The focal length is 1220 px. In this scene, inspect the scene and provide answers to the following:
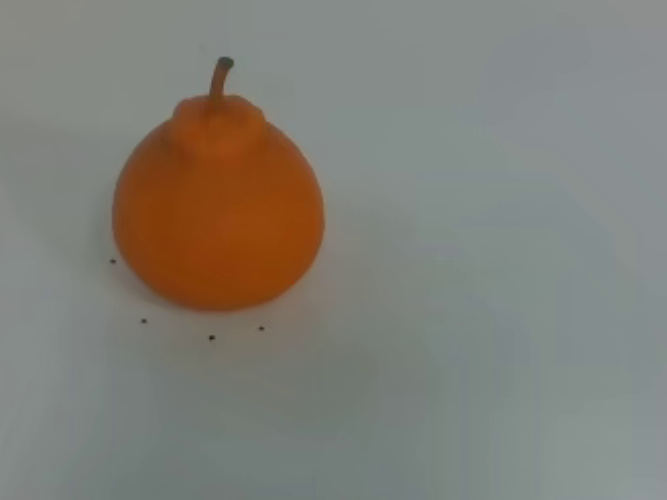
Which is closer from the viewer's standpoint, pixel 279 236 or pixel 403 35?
pixel 279 236

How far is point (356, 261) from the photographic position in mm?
512

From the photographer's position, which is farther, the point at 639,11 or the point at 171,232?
the point at 639,11

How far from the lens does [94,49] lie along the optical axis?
61.9cm

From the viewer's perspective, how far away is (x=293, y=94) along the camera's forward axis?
1.951 feet

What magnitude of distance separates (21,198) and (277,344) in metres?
0.142

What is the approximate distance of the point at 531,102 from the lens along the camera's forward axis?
1.938 feet

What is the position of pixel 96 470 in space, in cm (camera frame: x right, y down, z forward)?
(-8.4, 7.8, 42.9)

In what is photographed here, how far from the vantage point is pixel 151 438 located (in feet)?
1.445

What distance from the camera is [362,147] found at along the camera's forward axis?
56.7 centimetres

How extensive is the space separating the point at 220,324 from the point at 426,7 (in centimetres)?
24.4

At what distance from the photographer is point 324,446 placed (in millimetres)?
440

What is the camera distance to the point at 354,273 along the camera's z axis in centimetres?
50.7

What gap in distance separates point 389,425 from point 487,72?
22.6 centimetres

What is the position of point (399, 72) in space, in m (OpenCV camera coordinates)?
(0.032, -0.086, 0.608)

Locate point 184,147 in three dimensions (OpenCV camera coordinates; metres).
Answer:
(-0.052, -0.036, 0.427)

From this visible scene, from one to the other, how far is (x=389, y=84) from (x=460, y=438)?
0.709 ft

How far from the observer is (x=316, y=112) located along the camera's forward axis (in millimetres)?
584

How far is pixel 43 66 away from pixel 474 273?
24.6cm
